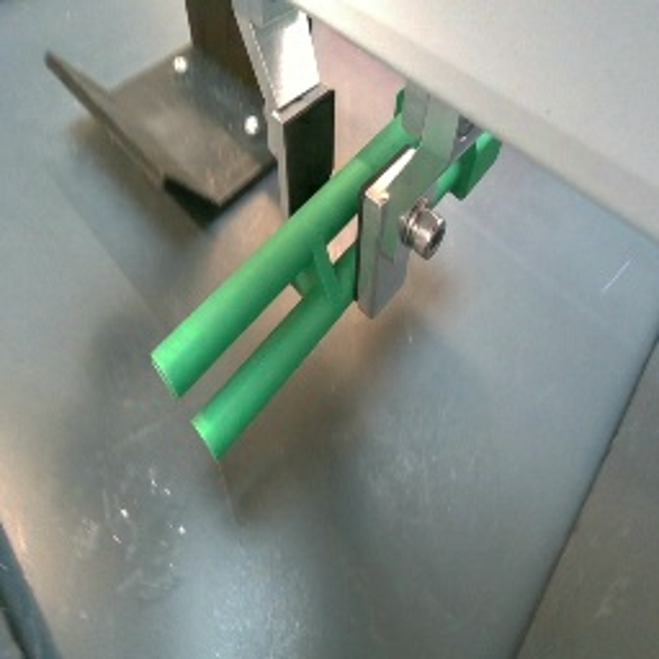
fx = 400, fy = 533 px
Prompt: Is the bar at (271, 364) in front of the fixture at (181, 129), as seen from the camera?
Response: yes

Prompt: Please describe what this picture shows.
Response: The picture shows a metal gripper with a green part made of two parallel tubes between its fingers, above a grey surface with a dark angled bracket in the background.

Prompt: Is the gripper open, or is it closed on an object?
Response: The gripper is closed on a green object.

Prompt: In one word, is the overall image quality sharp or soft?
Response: Soft

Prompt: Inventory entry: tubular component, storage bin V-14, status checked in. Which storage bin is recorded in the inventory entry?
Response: The recorded storage bin is V-14.

